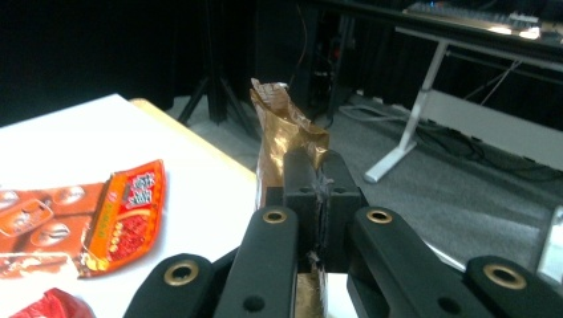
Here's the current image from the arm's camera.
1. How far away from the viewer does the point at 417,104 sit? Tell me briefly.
Somewhere near 1.45 m.
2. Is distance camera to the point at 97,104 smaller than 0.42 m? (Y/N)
N.
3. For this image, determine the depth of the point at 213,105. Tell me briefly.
Estimated at 1.69 m.
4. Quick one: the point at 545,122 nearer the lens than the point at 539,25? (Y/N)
N.
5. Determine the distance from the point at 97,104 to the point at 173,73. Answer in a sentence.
They're about 0.97 m apart.
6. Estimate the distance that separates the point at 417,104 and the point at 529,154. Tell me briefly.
Approximately 0.51 m.
